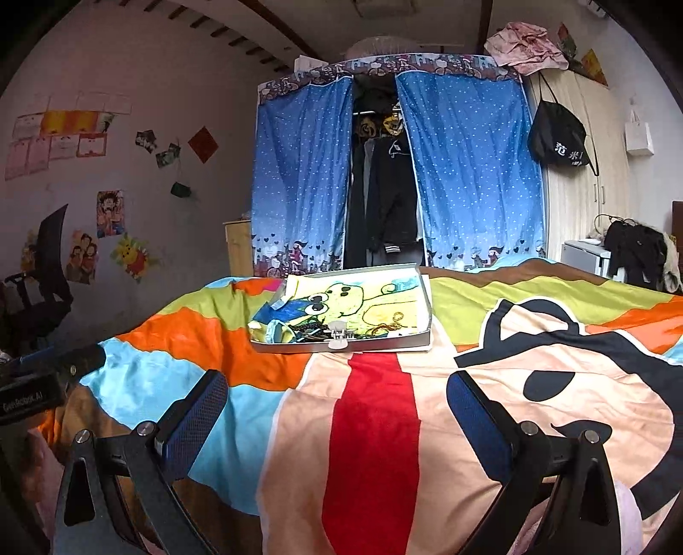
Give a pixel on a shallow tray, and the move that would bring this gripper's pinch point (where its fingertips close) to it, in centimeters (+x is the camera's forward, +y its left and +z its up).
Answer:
(375, 342), offset (32.0, -6.6, -4.3)

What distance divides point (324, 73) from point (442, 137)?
0.77m

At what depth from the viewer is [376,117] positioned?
1.15 metres

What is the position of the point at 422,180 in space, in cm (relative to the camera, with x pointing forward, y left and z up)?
(112.0, -41.0, 55.8)

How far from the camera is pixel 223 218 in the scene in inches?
100.59

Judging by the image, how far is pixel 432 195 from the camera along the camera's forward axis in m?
1.13

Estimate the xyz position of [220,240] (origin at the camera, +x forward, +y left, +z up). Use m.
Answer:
(2.558, 1.242, 0.607)

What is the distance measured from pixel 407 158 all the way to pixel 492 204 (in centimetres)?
52.0

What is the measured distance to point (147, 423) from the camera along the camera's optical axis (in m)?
0.06

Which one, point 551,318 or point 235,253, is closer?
point 551,318

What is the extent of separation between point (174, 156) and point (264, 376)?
8.072 feet

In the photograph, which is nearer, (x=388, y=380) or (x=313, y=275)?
(x=388, y=380)

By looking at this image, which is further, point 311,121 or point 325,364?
point 311,121

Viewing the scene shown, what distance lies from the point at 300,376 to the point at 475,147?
126.5 cm

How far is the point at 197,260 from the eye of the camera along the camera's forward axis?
2.31 metres

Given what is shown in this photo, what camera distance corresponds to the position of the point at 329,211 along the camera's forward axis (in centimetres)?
131.8

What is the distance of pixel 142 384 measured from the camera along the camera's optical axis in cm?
35.6

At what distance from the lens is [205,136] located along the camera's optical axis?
2133 mm
